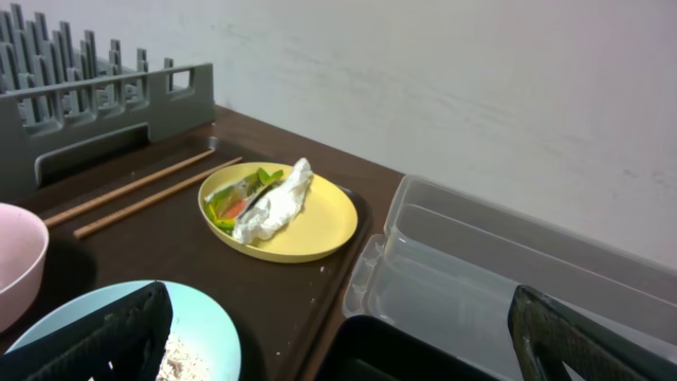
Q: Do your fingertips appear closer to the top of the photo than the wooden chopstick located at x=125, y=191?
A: Nope.
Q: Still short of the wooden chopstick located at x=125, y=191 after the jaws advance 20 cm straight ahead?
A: Yep.
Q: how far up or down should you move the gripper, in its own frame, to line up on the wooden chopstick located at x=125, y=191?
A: 0.09 m down.
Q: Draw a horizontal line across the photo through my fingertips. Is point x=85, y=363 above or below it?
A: Below.
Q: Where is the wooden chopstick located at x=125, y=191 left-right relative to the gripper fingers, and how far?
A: 0.23 m to the left.
